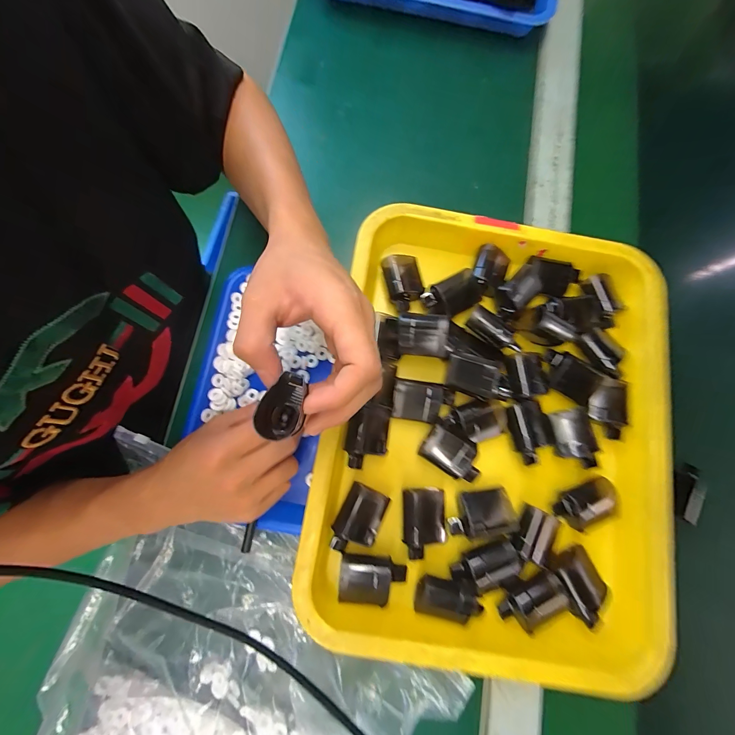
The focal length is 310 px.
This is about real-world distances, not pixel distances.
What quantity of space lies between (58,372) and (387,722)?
357mm

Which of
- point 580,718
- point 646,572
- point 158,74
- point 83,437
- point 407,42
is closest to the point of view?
point 158,74

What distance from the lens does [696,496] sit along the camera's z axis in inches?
12.18

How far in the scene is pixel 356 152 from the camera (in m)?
0.465

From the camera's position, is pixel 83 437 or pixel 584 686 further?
pixel 83 437

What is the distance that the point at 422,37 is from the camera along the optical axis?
1.422 ft

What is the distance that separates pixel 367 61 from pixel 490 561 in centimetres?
61.7

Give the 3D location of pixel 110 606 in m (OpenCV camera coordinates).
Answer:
(-0.239, 0.222, 0.290)

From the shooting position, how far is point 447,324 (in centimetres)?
26.5

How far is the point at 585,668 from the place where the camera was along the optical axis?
0.238 m

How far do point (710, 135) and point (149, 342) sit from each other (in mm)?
1484

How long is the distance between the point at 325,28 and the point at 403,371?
49.3 cm

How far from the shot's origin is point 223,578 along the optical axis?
0.277 meters

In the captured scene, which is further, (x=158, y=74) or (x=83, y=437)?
(x=83, y=437)

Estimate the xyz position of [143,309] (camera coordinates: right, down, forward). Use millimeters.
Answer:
(-198, -51, 275)

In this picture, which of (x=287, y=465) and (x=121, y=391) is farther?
(x=121, y=391)

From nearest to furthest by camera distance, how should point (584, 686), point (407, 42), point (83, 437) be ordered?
1. point (584, 686)
2. point (83, 437)
3. point (407, 42)

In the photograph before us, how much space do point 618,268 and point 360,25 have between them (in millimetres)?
472

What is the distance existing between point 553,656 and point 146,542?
363mm

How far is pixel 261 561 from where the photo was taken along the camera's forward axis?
0.943 feet

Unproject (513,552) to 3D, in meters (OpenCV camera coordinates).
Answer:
(0.122, 0.155, 0.261)

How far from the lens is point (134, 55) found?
191 mm

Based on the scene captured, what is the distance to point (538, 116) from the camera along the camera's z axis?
16.37 inches
